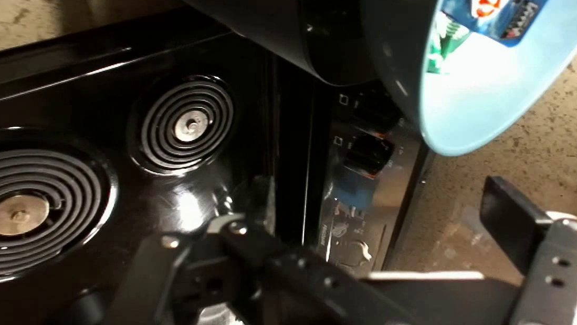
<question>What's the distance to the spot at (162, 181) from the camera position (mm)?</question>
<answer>621mm</answer>
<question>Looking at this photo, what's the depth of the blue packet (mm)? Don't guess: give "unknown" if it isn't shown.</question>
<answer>235mm</answer>
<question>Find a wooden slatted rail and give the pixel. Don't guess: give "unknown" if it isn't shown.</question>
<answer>unknown</answer>
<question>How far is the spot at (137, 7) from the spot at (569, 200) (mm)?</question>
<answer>601mm</answer>
